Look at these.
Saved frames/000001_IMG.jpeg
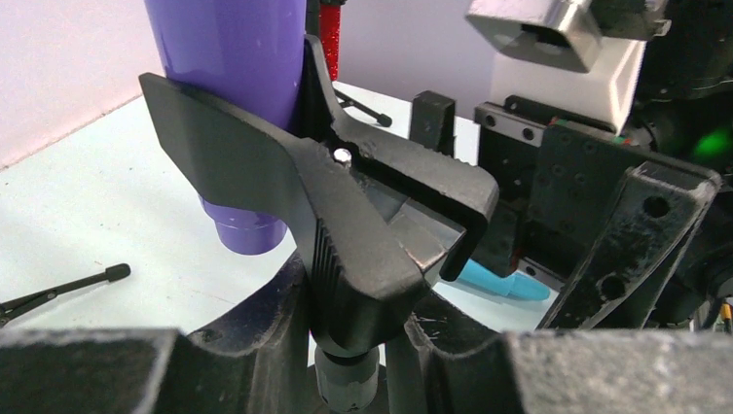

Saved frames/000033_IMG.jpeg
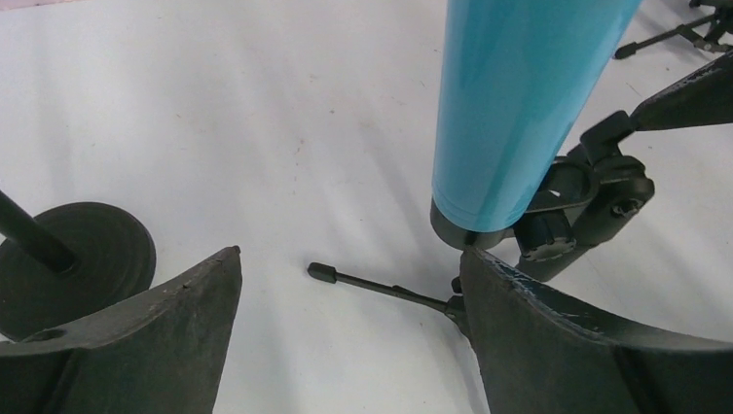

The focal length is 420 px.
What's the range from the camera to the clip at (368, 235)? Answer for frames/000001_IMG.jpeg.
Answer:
7.3 centimeters.
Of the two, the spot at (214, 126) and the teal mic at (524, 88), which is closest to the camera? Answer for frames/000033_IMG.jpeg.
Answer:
The teal mic at (524, 88).
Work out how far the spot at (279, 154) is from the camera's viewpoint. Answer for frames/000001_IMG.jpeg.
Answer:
8.6 centimeters.
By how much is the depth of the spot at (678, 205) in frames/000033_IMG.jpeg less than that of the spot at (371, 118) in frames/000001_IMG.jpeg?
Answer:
25.8 centimeters.
